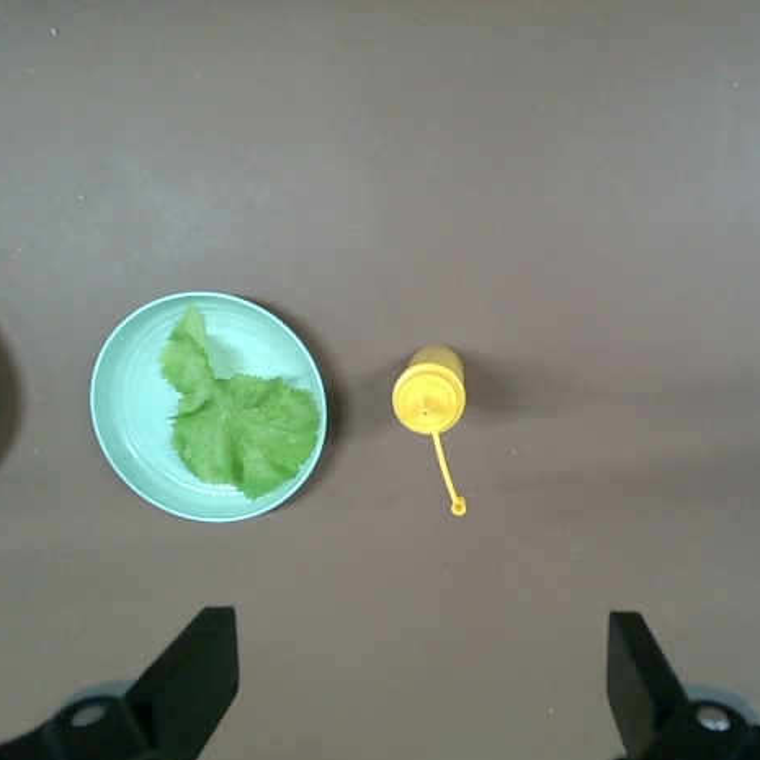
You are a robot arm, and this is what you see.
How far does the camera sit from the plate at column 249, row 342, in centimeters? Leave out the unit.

53.8

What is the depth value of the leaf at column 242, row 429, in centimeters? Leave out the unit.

54.3

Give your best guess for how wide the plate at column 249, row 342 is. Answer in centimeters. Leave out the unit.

19.7

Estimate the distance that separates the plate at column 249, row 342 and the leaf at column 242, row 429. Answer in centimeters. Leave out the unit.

7.5

